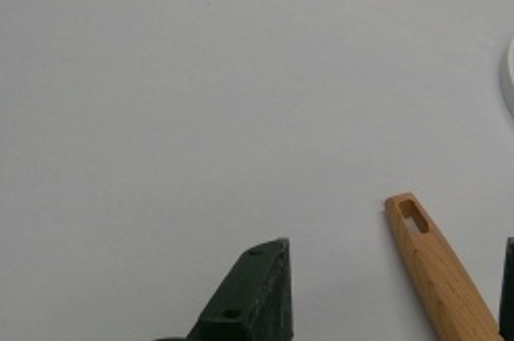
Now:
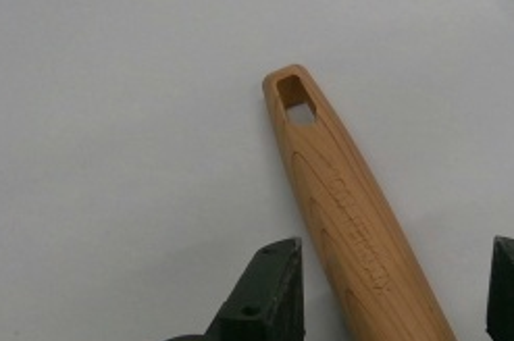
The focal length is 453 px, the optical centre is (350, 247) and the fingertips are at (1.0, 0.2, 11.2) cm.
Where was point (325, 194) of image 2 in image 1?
[440, 279]
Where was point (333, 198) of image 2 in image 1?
[446, 282]
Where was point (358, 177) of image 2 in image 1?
[461, 272]
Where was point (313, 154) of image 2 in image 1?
[429, 252]
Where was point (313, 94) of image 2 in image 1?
[424, 214]
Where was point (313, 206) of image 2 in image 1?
[430, 286]
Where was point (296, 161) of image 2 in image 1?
[416, 256]
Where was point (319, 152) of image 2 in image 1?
[433, 252]
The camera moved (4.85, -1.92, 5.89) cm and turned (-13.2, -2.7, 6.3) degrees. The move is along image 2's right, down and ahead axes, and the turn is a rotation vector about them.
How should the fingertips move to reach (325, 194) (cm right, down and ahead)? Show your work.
Match in image 1: (440, 279)
Lens distortion: small
With the camera's turn undone = (440, 279) rotated by (13.2, 2.7, -6.3) degrees = (461, 162)
Parallax in x = 461 − 325 = 136 px
Pixels from centre = 461 − 350 = 111 px
Depth = (focal length × move right − pixels from centre × move ahead) ÷ parallax = (453 × 4.85 − 111 × 5.89) ÷ 136 = (2197.05 − 653.79) ÷ 136 = 1543.26 ÷ 136 = 11.3 cm
Right of the camera = (x − centre x) × depth ÷ focal length = (325 − 350) × 11.3 ÷ 453 = -0.6 cm
Down from the camera = (y − centre y) × depth ÷ focal length = (194 − 247) × 11.3 ÷ 453 = -1.3 cm
From the fingertips = (right, down, depth) − fingertips = (-0.6, -1.3, 11.3) − (1.0, 0.2, 11.2) = (-1.6, -1.5, 0.1) cm
If I closed now, would that point be between the fingertips? maybe
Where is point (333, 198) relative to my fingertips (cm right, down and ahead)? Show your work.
Match in image 1: (446, 282)
Lens distortion: small
With the camera's turn undone = (446, 282) rotated by (13.2, 2.7, -6.3) degrees = (467, 165)
Parallax in x = 467 − 333 = 134 px
Pixels from centre = 467 − 350 = 117 px
Depth = (focal length × move right − pixels from centre × move ahead) ÷ parallax = (453 × 4.85 − 117 × 5.89) ÷ 134 = (2197.05 − 689.13) ÷ 134 = 1507.92 ÷ 134 = 11.3 cm
Right of the camera = (x − centre x) × depth ÷ focal length = (333 − 350) × 11.3 ÷ 453 = -0.4 cm
Down from the camera = (y − centre y) × depth ÷ focal length = (198 − 247) × 11.3 ÷ 453 = -1.2 cm
From the fingertips = (right, down, depth) − fingertips = (-0.4, -1.2, 11.3) − (1.0, 0.2, 11.2) = (-1.4, -1.4, 0.1) cm
If I closed now, would that point be between the fingertips? maybe
